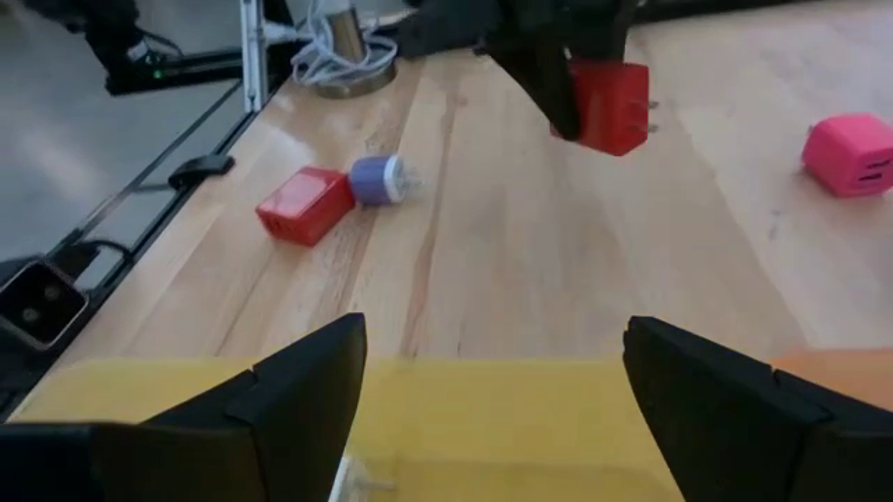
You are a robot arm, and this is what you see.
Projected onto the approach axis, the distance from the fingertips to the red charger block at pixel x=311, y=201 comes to 20.7 cm.
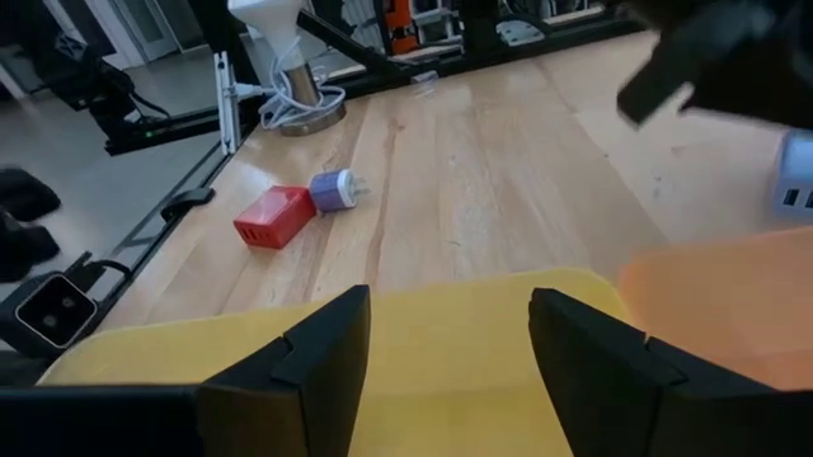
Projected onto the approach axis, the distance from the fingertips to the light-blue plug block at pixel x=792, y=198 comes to 13.0 cm.
